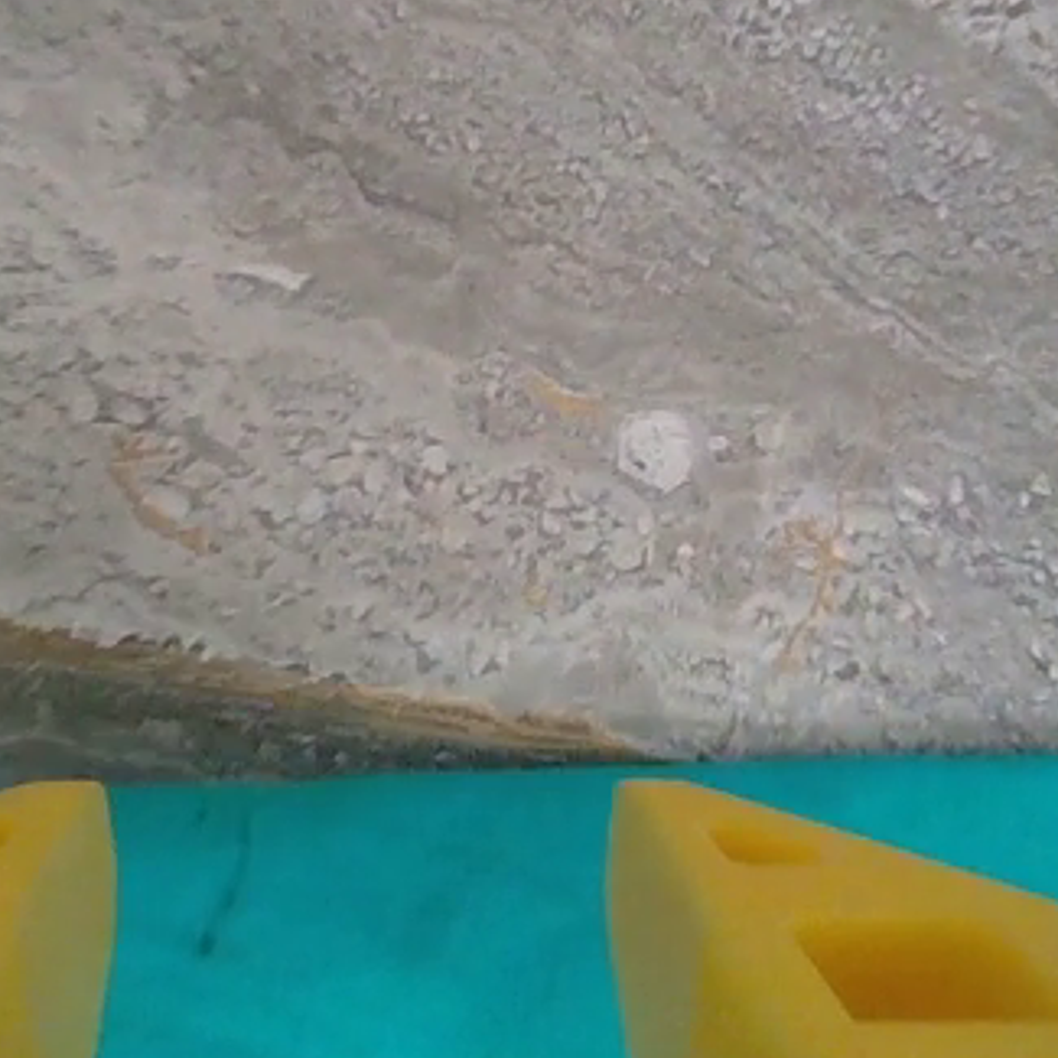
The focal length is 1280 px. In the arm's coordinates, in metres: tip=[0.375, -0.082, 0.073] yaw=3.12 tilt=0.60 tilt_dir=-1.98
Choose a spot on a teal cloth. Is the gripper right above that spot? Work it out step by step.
Teal cloth: pixel (359, 965)
Where the gripper would land: (239, 730)
Gap right in the image ≈ 0.013 m
Gap up in the image ≈ -0.024 m
Image right, in the arm's axes = (cos(yaw), sin(yaw)) = (cos(3.12), sin(3.12)) = (-1.000, 0.022)
Image up, in the arm's axes = (-sin(yaw), cos(yaw)) = (-0.022, -1.000)
Move = gap right * image right + gap up * image up = 0.013 * (-1.000, 0.022) + (-0.024) * (-0.022, -1.000) = (-0.012, 0.024) m
New position = tip + move = (0.375, -0.082) + (-0.012, 0.024) = (0.363, -0.058) m
Length of the move = sqrt((-0.012)^2 + 0.024^2) = 0.027 m
Lined up (within 0.02 m)? 0.027 >= 0.02, so no
